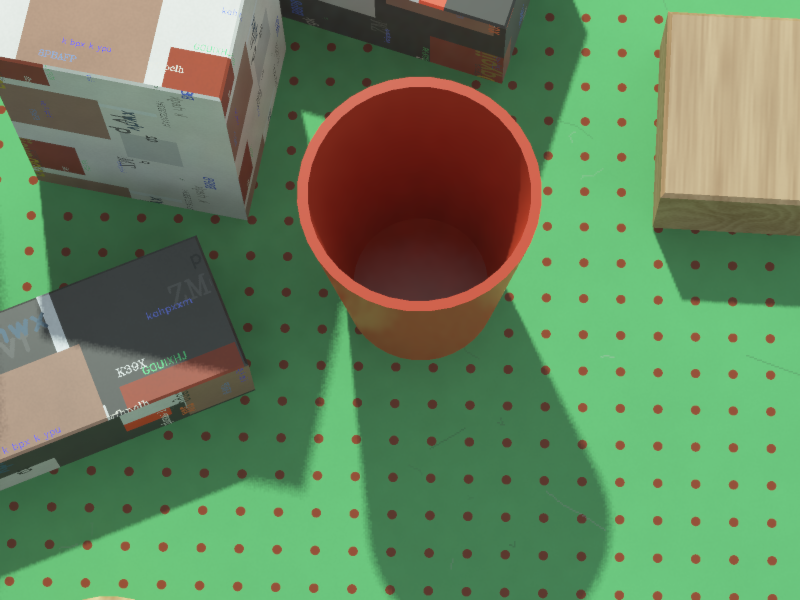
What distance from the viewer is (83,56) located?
801 millimetres

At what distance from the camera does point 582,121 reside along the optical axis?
3.024 ft

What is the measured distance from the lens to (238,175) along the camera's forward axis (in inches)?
34.20

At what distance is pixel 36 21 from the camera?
0.804 metres

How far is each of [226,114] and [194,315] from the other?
0.081 meters

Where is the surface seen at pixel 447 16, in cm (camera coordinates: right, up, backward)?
(1.5, 8.8, -88.0)

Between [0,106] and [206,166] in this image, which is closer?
[206,166]

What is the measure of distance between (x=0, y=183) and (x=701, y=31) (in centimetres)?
22.9

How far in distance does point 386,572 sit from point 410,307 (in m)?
0.119

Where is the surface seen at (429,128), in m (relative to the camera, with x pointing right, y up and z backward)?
(0.009, 0.051, -0.844)

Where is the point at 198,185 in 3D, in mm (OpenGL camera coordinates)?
(-63, 36, -886)

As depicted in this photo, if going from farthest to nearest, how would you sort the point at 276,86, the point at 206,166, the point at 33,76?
1. the point at 276,86
2. the point at 206,166
3. the point at 33,76

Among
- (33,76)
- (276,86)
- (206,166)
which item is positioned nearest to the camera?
(33,76)

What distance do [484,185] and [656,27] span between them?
0.342 ft

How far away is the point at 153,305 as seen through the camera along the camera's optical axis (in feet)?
2.856

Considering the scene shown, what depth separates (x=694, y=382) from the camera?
900 mm

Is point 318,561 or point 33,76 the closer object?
point 33,76

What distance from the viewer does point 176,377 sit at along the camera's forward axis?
865 mm

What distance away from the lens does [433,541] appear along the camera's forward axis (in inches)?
34.95

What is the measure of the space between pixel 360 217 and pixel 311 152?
0.077 metres

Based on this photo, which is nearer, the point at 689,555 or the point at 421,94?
the point at 421,94

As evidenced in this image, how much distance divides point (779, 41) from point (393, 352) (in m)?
0.155

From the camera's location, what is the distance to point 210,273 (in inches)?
34.38
